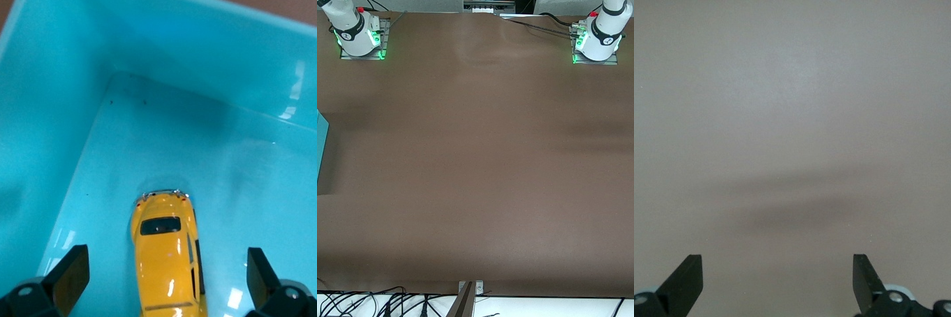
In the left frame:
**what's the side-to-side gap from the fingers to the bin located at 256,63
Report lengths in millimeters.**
right 53 millimeters

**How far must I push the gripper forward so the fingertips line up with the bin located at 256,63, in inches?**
roughly 0.5 inches

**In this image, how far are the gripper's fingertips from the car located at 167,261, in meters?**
roughly 0.007 meters

